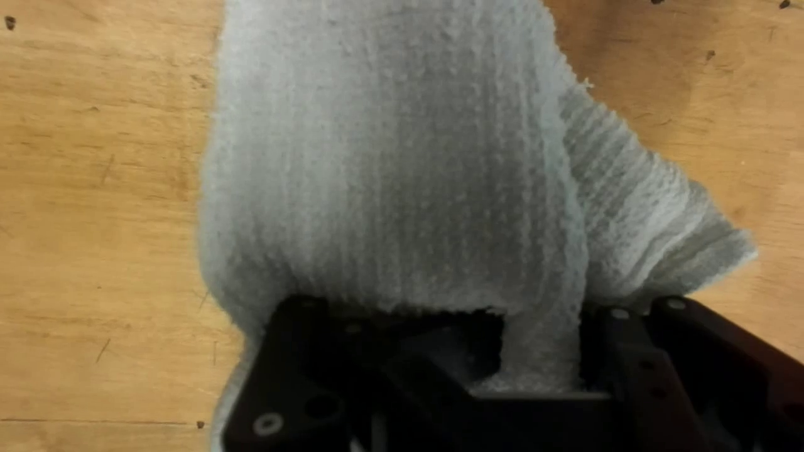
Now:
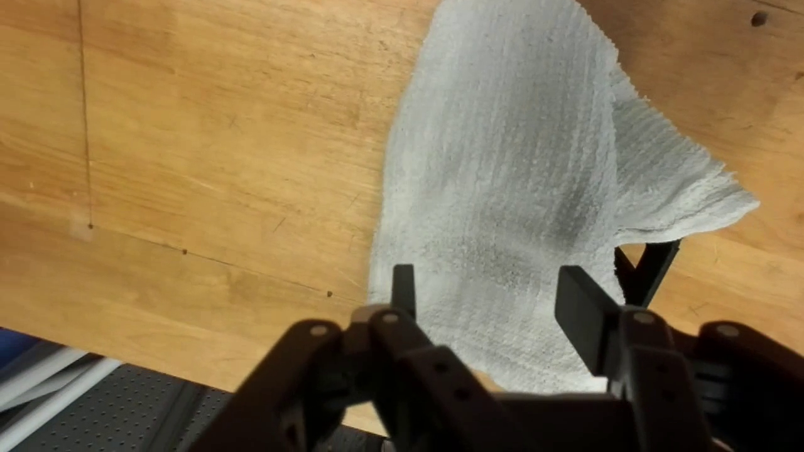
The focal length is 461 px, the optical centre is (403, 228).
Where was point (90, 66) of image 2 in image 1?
out of view
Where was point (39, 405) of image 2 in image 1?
out of view
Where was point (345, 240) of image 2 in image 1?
[205, 350]
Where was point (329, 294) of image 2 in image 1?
[200, 424]
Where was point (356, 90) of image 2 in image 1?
[173, 148]
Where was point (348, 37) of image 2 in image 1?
[143, 76]
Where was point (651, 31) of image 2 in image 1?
hidden
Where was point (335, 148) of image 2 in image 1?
[161, 231]
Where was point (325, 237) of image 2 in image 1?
[175, 353]
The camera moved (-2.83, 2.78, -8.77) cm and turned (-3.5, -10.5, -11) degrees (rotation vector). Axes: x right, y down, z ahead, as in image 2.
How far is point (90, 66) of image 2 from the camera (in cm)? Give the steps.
Same point in image 1: out of view, so can't triangulate
Estimated depth ≈ 35.5 cm
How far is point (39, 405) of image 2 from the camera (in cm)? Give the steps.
Same point in image 1: out of view, so can't triangulate
Estimated depth ≈ 81.9 cm
